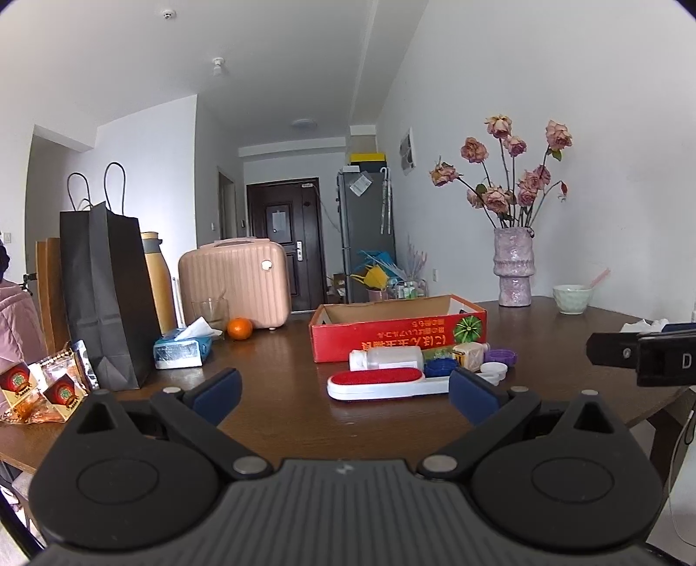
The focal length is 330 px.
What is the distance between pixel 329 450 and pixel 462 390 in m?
0.235

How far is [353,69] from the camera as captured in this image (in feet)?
8.590

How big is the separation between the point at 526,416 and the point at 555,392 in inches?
14.86

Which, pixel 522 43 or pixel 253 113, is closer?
pixel 522 43

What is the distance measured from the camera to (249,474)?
0.056 meters

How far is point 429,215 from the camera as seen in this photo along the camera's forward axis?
2.295 meters

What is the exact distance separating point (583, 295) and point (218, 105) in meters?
3.764

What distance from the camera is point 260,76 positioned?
102.31 inches

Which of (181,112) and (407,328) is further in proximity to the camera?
(181,112)

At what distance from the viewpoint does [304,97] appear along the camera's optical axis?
3.178m

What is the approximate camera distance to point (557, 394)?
35.0cm

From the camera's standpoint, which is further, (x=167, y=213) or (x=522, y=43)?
(x=167, y=213)

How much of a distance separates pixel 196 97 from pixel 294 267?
10.194 feet

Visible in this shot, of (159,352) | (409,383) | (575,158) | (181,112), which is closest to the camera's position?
(409,383)

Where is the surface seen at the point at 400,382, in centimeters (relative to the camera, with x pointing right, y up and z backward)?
(7.2, -12.2, -41.3)

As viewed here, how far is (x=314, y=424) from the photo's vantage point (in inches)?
14.36

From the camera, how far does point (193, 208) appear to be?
9.255ft

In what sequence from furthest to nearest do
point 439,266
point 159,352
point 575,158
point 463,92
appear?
point 439,266 → point 463,92 → point 575,158 → point 159,352

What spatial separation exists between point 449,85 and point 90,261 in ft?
6.230

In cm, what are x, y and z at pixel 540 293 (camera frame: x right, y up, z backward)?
(73.2, -1.1, -106.9)

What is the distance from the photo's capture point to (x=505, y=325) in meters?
0.725

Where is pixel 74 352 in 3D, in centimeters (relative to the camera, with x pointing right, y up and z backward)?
(-47.1, -10.9, -41.1)

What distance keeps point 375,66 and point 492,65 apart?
1.774 meters
